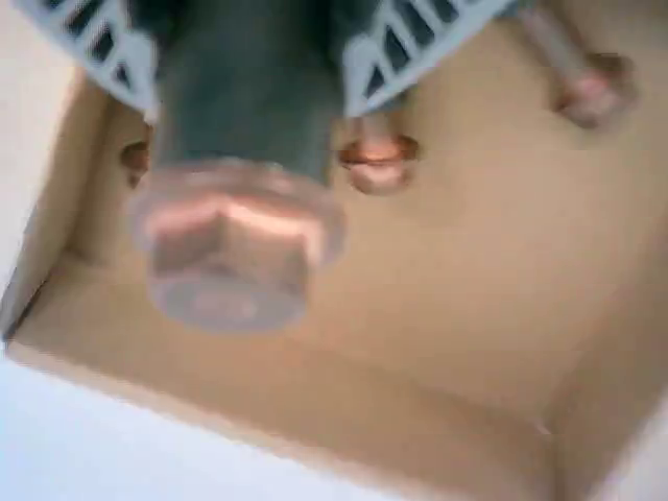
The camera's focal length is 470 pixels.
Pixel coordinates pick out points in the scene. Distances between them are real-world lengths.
Find the distance between the point at <589, 138> and the point at <548, 118>. A rough figure will do.
Roughly 2 cm.
Find the distance between the point at <66, 400> and the point at <75, 434>. A rough figure will do.
Roughly 2 cm.
Find the distance between the point at <60, 398> and the point at <592, 142>. A rough figure will do.
Roughly 28 cm.
Does the point at <60, 398> lie farther from the camera than the point at <589, 138>? Write 1 for yes and 0 for no.
1
